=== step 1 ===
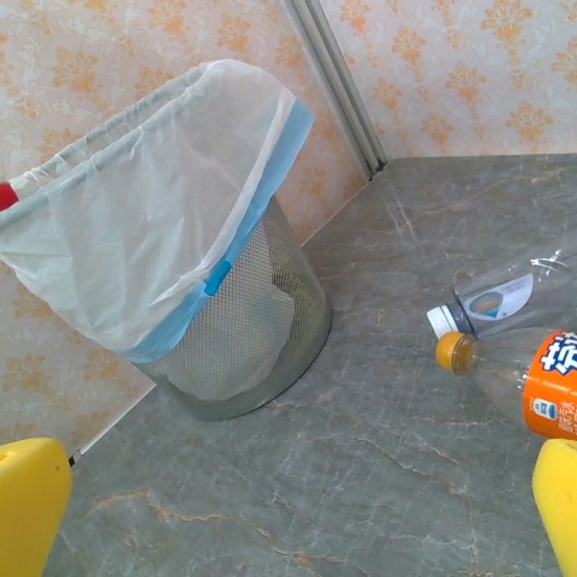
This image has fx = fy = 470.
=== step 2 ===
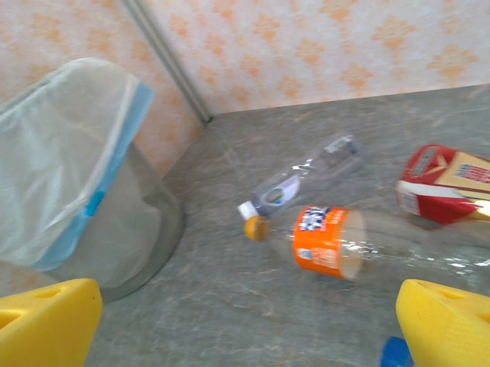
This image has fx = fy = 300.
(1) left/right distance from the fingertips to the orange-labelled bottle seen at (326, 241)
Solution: right: 7.3 cm
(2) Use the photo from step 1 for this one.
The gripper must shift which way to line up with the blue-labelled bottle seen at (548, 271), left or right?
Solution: right
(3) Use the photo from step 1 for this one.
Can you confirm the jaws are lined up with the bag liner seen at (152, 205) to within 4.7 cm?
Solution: no
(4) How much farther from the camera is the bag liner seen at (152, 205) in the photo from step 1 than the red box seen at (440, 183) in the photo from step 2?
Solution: 6.4 cm
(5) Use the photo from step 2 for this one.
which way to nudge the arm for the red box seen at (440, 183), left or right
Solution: right
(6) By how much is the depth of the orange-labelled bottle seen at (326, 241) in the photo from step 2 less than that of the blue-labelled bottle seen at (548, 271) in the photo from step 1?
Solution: 8.3 cm
